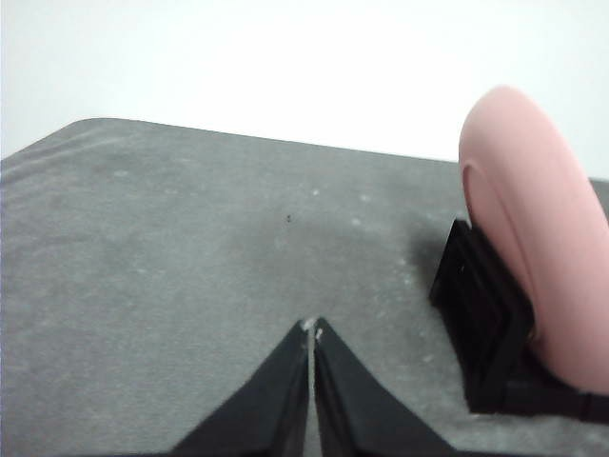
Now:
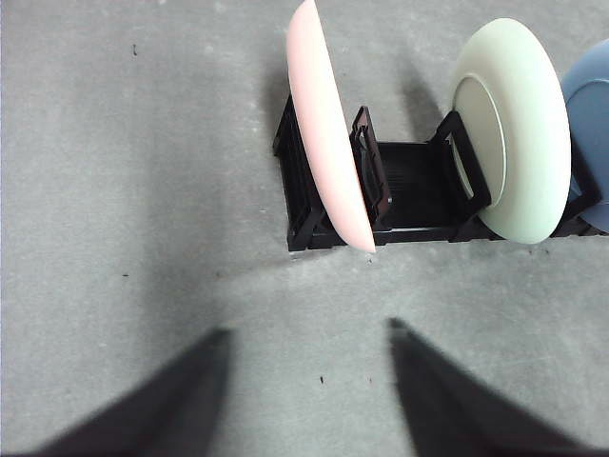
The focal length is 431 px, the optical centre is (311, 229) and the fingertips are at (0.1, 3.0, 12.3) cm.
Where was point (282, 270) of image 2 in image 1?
[466, 435]
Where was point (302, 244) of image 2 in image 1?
[490, 400]
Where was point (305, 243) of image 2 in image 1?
[496, 399]
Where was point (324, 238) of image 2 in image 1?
[523, 393]
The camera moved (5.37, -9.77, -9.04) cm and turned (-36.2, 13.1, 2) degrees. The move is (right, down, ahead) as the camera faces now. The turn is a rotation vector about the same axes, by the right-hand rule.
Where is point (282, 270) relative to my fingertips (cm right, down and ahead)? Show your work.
In image 1: (466, 435)
Lens distortion: small
Corrected for the turn = (466, 435) rotated by (36.2, -13.1, -2) degrees = (353, 141)
Parallax in y = 141 - 270 = -129 px
Pixels from centre = 141 - 229 = -88 px
Depth = (focal length × move down - pixels from centre × move ahead) / parallax = (431 × (-9.77) - (-88) × (-9.04)) / (-129) = (-4210.87 - 795.52) / (-129) = -5006.39 / (-129) = 38.8 cm
Right of the camera = (x - centre x) × depth / focal length = (282 - 311) × 38.8 / 431 = -2.6 cm
Down from the camera = (y - centre y) × depth / focal length = (270 - 229) × 38.8 / 431 = 3.7 cm
Offset = (right, down, depth) - fingertips = (-2.6, 3.7, 38.8) - (0.1, 3.0, 12.3) = (-2.7, 0.7, 26.5) cm
Between the fingers? no
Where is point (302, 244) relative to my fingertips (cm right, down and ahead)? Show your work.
In image 1: (490, 400)
Lens distortion: small
Corrected for the turn = (490, 400) rotated by (36.2, -13.1, -2) degrees = (377, 110)
Parallax in y = 110 - 244 = -134 px
Pixels from centre = 110 - 229 = -119 px
Depth = (focal length × move down - pixels from centre × move ahead) / parallax = (431 × (-9.77) - (-119) × (-9.04)) / (-134) = (-4210.87 - 1075.76) / (-134) = -5286.63 / (-134) = 39.5 cm
Right of the camera = (x - centre x) × depth / focal length = (302 - 311) × 39.5 / 431 = -0.8 cm
Down from the camera = (y - centre y) × depth / focal length = (244 - 229) × 39.5 / 431 = 1.4 cm
Offset = (right, down, depth) - fingertips = (-0.8, 1.4, 39.5) - (0.1, 3.0, 12.3) = (-0.9, -1.6, 27.2) cm
Between the fingers? no
